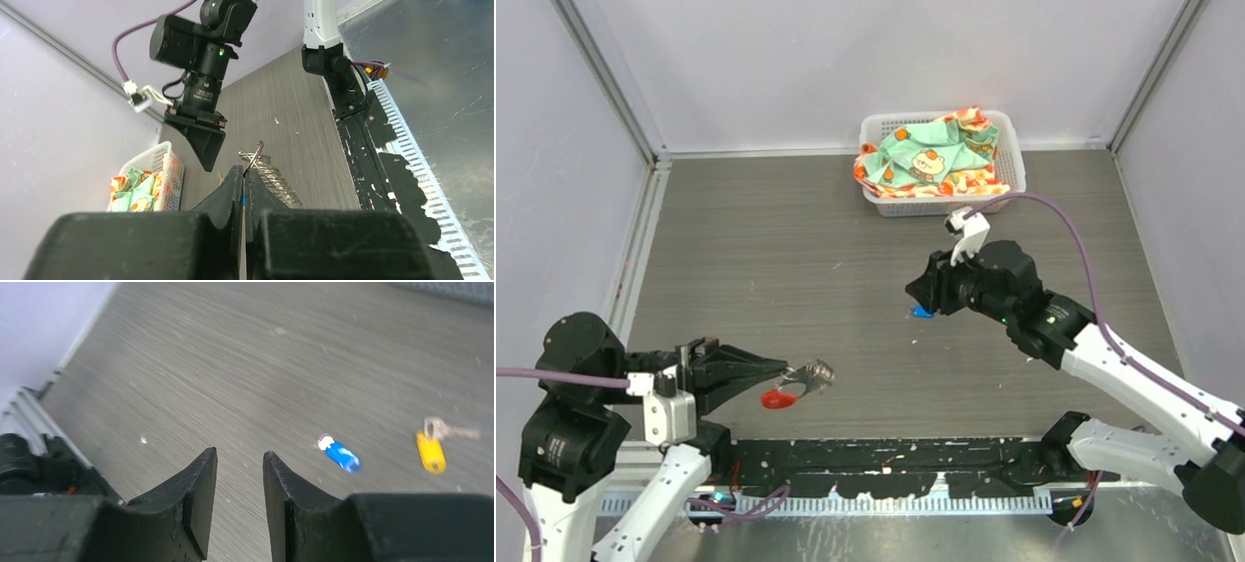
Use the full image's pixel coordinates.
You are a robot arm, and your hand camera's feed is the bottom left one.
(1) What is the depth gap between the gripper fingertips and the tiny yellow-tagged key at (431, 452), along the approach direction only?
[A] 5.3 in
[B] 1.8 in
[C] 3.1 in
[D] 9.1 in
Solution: C
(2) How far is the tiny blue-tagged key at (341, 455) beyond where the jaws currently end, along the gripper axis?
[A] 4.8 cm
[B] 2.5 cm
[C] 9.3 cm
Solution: C
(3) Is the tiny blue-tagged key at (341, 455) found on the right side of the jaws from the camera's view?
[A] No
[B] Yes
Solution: B
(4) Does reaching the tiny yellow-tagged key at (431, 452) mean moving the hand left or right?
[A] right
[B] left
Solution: A
